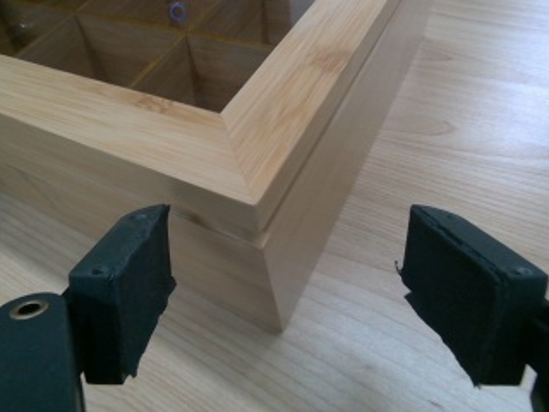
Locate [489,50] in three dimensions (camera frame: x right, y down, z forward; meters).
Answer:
(0.140, -0.102, 0.249)

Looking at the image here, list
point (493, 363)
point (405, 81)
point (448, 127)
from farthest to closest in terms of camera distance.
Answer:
1. point (405, 81)
2. point (448, 127)
3. point (493, 363)

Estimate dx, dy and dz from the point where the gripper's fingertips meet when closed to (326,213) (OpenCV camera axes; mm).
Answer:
(18, -3, 45)

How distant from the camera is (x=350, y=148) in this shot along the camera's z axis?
161 mm

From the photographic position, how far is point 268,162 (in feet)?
0.309

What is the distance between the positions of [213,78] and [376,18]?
0.078m

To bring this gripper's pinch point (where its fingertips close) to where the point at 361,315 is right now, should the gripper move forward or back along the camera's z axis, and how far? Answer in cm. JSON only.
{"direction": "forward", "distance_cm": 4.6}

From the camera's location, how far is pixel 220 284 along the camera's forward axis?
5.38 inches

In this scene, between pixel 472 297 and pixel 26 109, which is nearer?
pixel 472 297

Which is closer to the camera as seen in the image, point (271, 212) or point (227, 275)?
point (271, 212)

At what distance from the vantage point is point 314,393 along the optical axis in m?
0.143

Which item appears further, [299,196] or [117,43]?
[117,43]

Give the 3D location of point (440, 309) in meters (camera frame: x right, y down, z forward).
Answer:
(0.037, 0.023, 0.085)

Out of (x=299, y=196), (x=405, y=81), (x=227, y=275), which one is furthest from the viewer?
(x=405, y=81)

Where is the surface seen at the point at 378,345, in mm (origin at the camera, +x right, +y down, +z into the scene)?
(41, 56, 151)

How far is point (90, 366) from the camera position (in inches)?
2.67

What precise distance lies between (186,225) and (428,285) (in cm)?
6.0

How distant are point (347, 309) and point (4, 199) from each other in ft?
0.683

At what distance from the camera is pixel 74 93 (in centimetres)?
10.5

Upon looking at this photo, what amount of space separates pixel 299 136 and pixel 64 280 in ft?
0.498

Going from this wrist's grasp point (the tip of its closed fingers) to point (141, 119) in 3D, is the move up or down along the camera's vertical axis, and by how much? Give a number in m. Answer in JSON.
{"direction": "up", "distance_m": 0.032}

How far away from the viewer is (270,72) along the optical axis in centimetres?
11.4

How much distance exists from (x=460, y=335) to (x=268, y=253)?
44 millimetres

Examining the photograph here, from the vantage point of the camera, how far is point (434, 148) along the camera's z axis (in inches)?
8.14

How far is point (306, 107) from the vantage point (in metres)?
0.099

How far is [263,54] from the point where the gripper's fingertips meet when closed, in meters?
0.075

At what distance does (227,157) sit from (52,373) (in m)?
0.062
